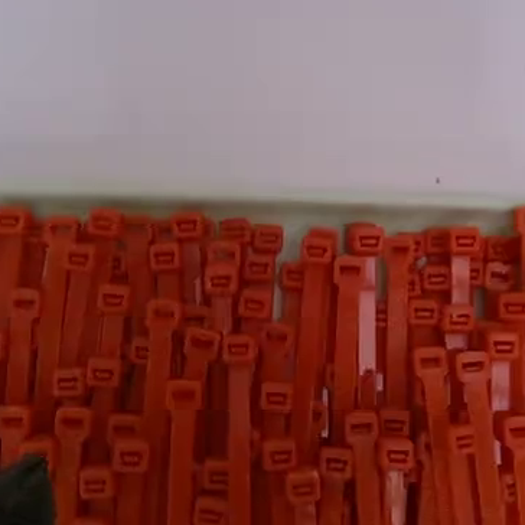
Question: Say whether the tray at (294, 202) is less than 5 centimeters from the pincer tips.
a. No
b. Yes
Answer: a. No

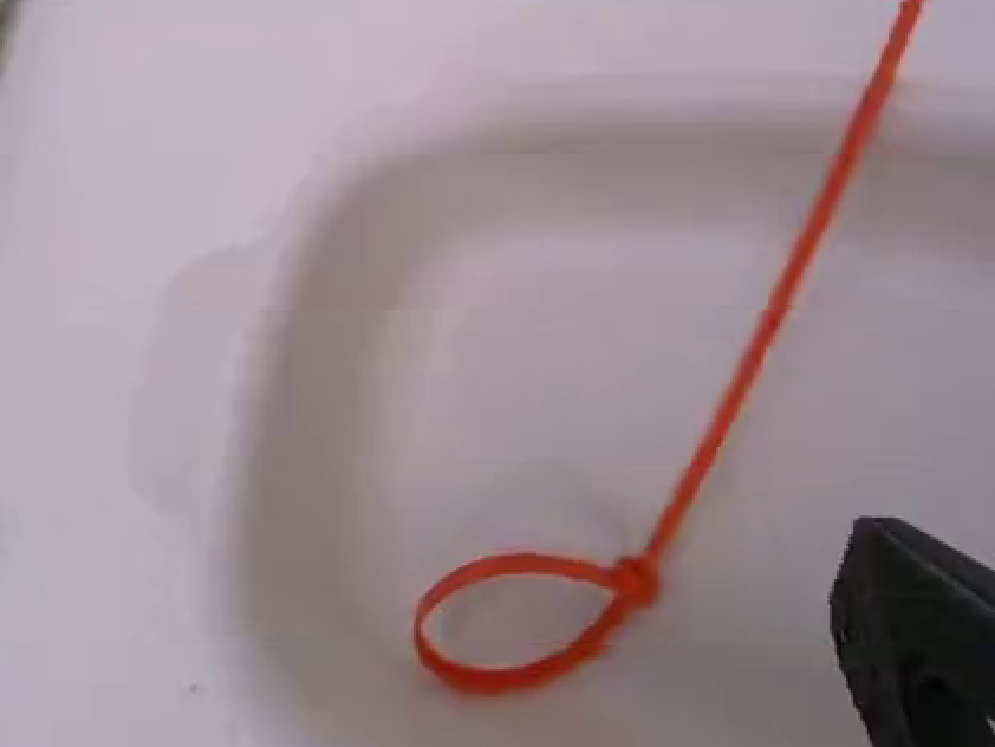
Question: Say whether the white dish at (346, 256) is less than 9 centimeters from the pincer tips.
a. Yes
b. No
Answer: b. No

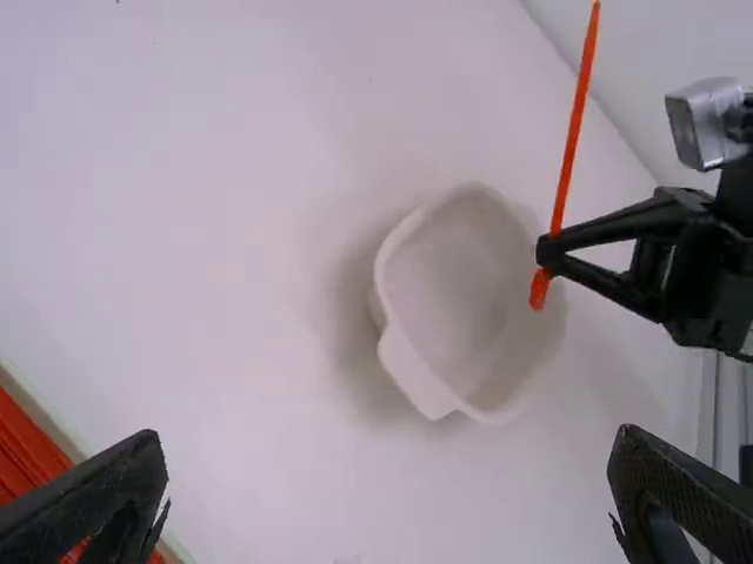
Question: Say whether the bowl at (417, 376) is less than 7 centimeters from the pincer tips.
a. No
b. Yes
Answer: a. No

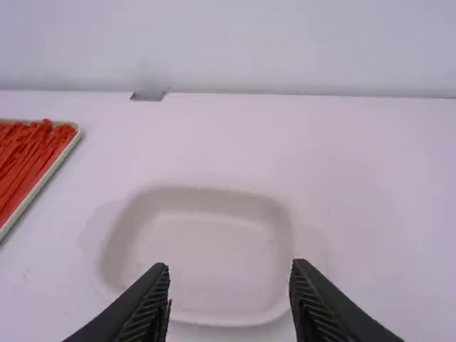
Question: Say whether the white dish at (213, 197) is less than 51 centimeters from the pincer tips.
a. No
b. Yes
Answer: b. Yes

